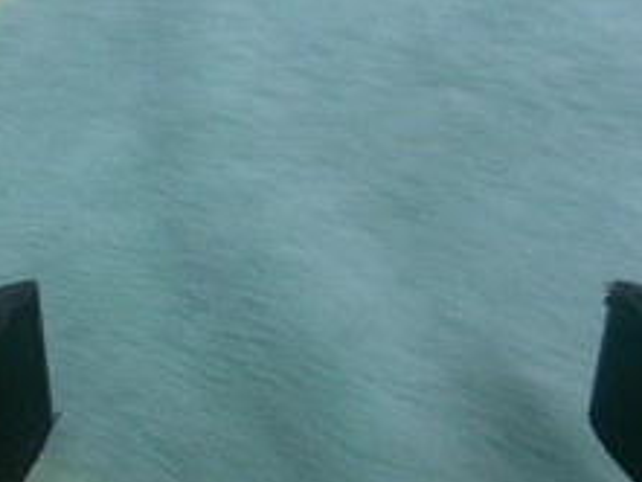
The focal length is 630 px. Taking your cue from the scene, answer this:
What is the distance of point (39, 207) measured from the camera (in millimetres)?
145

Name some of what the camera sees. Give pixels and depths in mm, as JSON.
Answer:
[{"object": "cloth", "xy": [405, 216], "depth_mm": 142}]

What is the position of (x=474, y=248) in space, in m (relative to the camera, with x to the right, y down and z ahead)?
(0.032, 0.002, 0.138)

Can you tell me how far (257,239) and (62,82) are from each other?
0.236ft

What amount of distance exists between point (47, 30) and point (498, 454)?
0.156 meters

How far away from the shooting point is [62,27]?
173 millimetres

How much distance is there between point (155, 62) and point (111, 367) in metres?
0.083

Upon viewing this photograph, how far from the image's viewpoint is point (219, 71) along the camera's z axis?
163 mm

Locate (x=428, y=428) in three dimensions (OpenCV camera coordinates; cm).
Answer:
(2.0, 3.5, 12.0)

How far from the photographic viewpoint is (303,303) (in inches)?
5.20

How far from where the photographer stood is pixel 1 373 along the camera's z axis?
73 millimetres

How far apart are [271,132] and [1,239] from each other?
0.068m

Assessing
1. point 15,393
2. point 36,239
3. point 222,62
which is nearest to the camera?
point 15,393

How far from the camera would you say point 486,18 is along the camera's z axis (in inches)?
6.70

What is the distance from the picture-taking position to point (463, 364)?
126 millimetres

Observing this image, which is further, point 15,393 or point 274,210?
point 274,210

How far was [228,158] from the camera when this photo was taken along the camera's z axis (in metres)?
0.150

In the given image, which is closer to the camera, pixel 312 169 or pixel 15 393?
pixel 15 393
